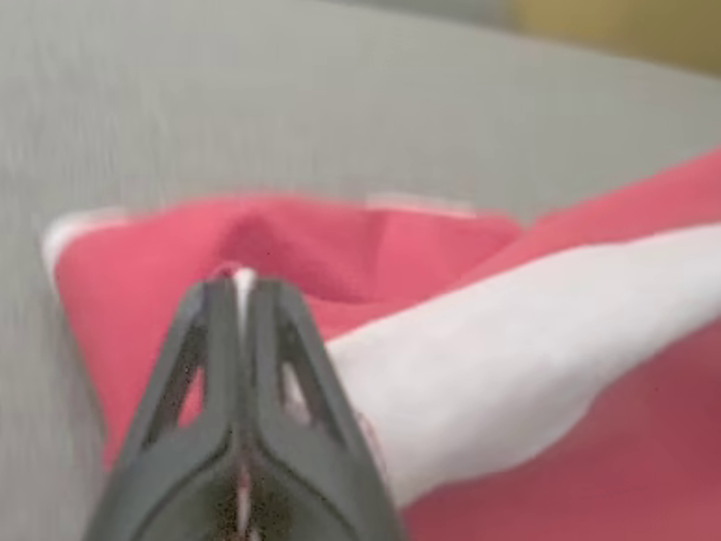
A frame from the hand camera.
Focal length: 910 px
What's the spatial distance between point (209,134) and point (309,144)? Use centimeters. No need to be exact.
Around 4 centimeters
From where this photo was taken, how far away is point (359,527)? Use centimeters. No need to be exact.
Around 7 centimeters
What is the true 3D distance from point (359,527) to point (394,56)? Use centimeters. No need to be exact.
Around 34 centimeters
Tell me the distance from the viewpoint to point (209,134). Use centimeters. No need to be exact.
Around 29 centimeters
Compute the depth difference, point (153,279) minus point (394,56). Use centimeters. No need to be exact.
Around -22 centimeters
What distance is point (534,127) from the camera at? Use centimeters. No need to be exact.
Around 39 centimeters
